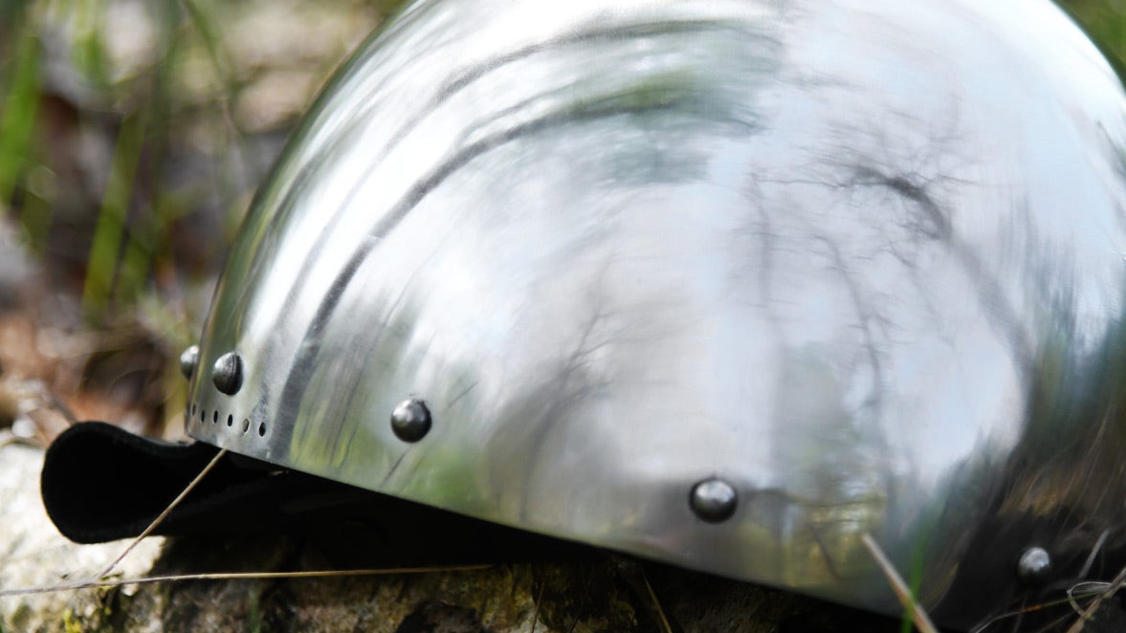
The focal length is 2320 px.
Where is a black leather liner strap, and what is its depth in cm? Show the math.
Position in the image: (253, 505)
Edge pixels: (41, 472), (567, 553)
Size in the image = sqrt((567 - 41)^2 + (553 - 472)^2) = 532 px
Actual size ≈ 12.1 cm
Distance = focal length * actual size / size in the image = 2320 * 12.1 / 532 = 52.8 cm
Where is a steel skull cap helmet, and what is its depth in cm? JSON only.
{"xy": [740, 258], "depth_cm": 46.8}
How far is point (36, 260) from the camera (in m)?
0.82
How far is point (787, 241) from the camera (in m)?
0.47
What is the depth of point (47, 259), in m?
0.83
